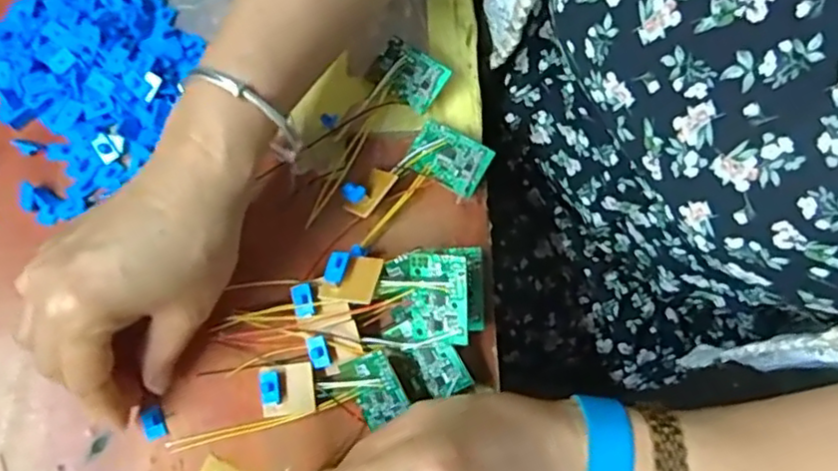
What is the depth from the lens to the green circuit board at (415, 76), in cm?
37.1
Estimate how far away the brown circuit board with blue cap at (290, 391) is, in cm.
32.9
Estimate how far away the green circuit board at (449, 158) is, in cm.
36.1
